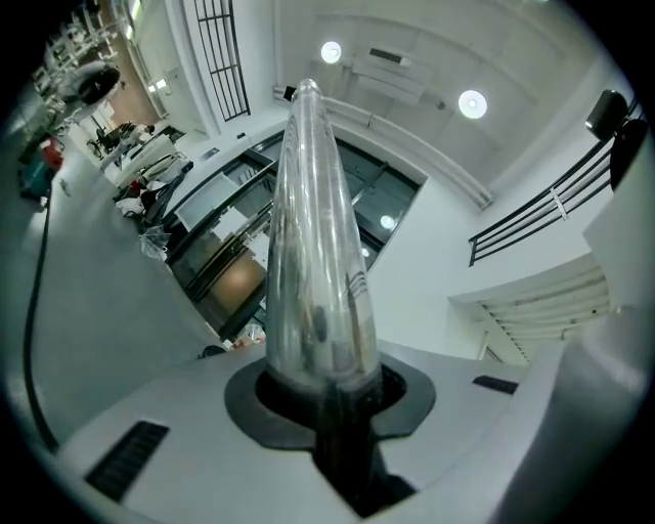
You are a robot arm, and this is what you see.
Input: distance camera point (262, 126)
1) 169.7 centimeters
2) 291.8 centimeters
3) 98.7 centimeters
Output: 2)
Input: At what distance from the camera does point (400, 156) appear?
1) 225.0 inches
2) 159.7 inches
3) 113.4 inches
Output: 3)
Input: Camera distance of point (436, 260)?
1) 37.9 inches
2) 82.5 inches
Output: 2)
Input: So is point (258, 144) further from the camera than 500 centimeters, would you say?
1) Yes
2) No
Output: 2)
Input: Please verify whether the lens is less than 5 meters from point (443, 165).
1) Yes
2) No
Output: 1)
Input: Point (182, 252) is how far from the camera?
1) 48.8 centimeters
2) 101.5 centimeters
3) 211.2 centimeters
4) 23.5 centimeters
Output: 3)
